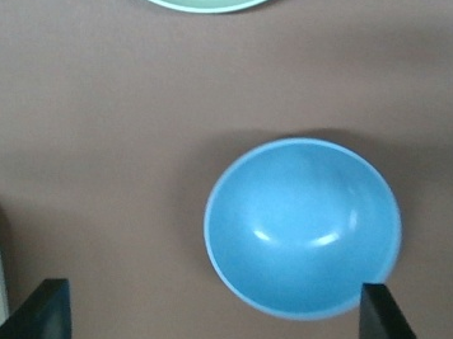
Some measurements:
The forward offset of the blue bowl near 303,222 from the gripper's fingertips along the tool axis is 0.22 meters.
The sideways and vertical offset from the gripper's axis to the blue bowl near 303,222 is 0.05 meters right and 0.04 meters down.
